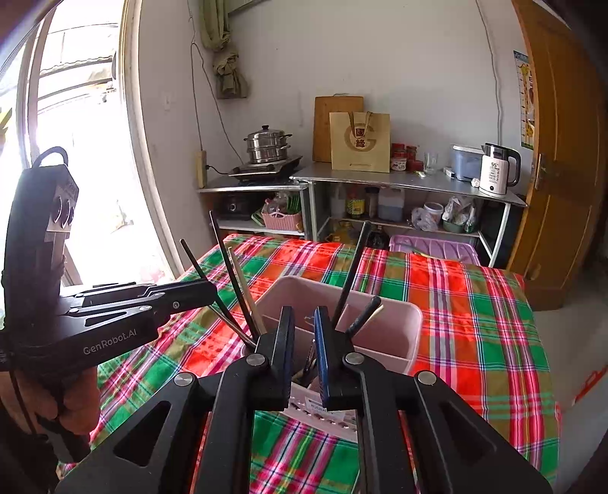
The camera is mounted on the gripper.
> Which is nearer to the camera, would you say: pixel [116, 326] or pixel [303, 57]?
pixel [116, 326]
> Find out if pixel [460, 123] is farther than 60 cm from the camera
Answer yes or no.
yes
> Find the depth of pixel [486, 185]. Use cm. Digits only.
78.4
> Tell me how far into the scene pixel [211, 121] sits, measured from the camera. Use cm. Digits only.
127.3
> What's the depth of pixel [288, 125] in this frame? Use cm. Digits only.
140.7
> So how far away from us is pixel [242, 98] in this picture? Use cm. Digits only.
137.6
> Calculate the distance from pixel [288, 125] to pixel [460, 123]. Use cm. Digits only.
112.5
